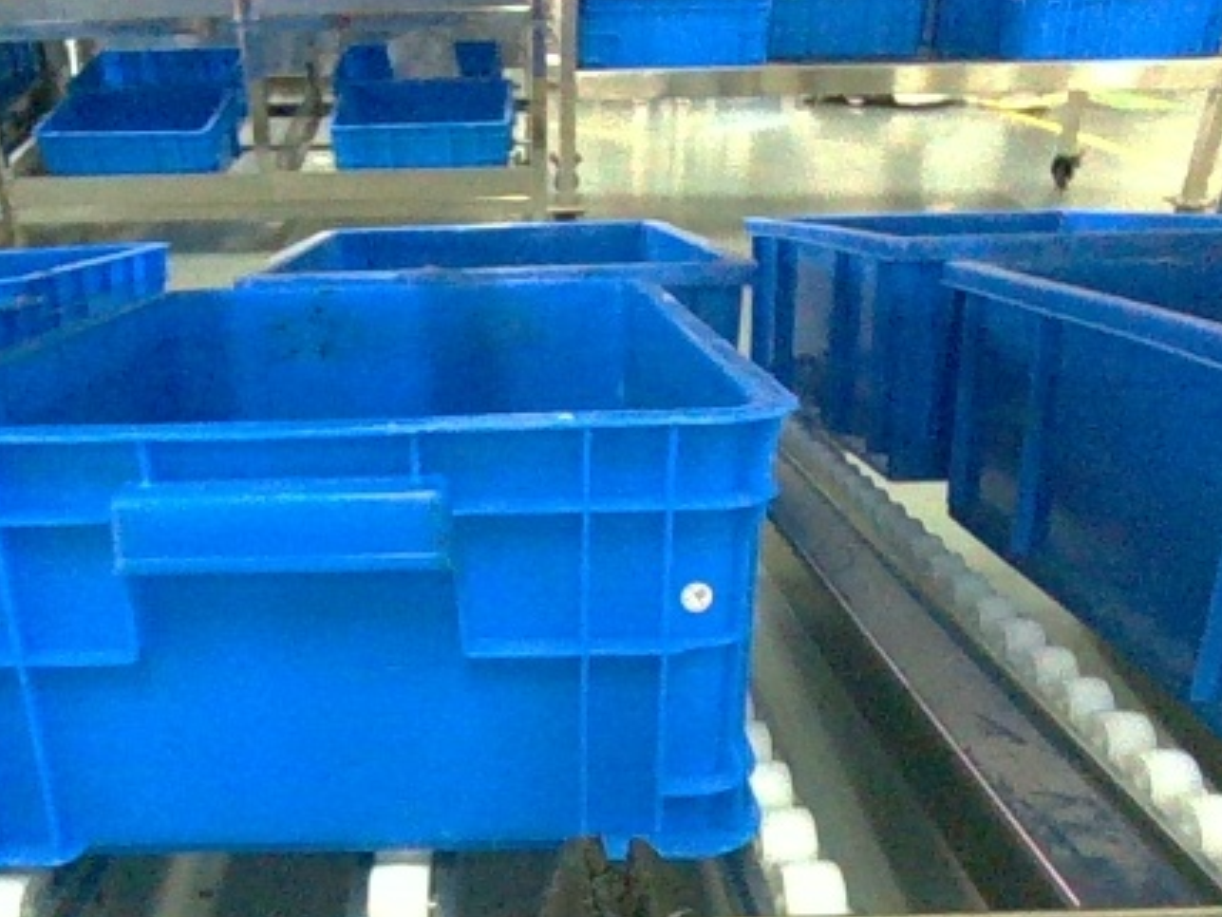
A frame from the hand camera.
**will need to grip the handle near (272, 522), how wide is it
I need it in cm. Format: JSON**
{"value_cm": 2.9}

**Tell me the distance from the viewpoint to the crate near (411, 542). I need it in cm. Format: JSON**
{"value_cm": 34.9}

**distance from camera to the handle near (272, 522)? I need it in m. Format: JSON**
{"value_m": 0.348}

